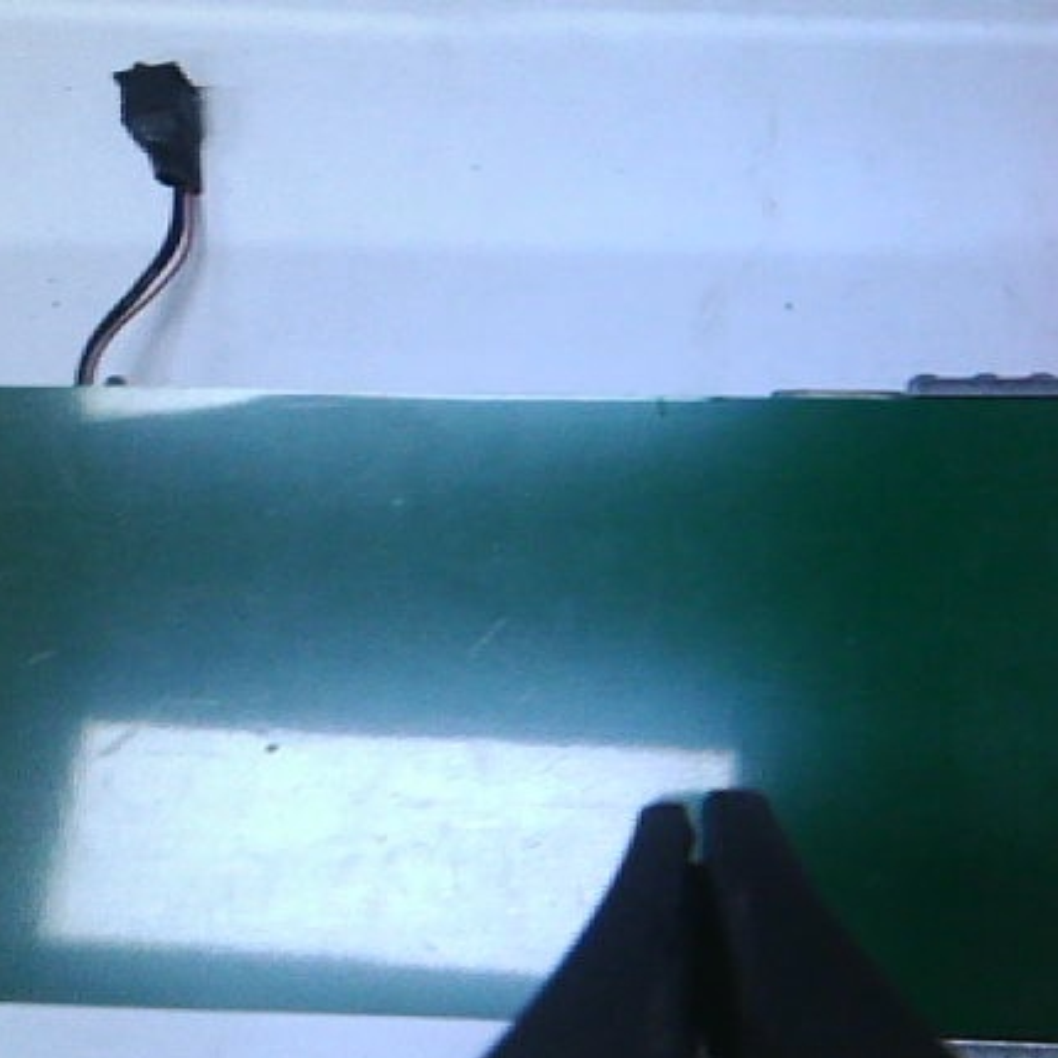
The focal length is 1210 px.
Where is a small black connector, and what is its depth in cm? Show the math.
Position in the image: (164, 117)
Edges: (153, 64), (174, 186)
Size in the image = sqrt((174 - 153)^2 + (186 - 64)^2) = 124 px
True size: about 3.8 cm
Distance = focal length * true size / size in the image = 1210 * 3.8 / 124 = 37.1 cm
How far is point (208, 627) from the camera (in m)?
0.289
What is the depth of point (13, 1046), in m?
0.339
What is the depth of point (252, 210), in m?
0.391
